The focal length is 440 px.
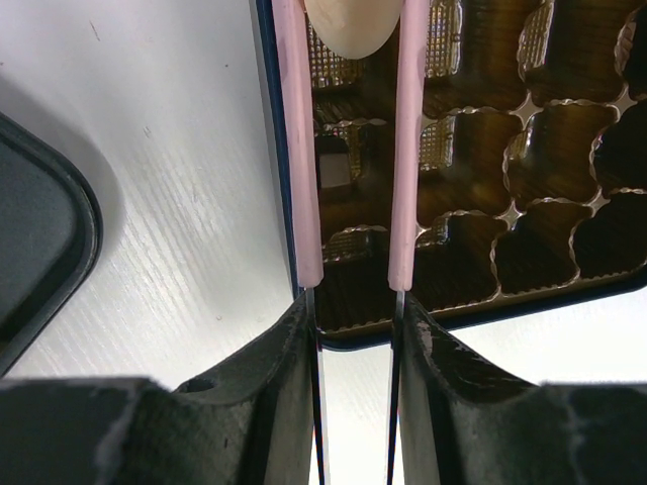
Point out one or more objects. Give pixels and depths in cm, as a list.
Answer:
- cream chocolate (352, 31): 12.1 cm

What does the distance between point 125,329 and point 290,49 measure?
0.564ft

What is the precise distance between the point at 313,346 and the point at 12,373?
181mm

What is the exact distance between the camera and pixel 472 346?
10.22 inches

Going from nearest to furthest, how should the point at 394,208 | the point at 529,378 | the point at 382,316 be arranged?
the point at 394,208 → the point at 382,316 → the point at 529,378

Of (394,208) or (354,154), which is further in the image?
(354,154)

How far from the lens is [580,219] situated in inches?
7.60

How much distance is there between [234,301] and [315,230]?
121 millimetres

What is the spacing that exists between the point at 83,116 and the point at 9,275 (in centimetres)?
7.9

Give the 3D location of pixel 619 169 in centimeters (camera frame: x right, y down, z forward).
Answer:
(13.5, -3.4, 18.7)

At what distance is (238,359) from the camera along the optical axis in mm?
91

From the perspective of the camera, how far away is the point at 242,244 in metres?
0.223

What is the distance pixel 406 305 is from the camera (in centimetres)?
12.2

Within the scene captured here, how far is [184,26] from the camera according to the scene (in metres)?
0.197

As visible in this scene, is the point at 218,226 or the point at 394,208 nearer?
the point at 394,208

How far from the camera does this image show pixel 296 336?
0.101 meters

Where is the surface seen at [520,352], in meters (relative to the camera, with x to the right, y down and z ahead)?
(0.125, 0.070, 0.267)

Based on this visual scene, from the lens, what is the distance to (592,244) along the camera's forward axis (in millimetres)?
198
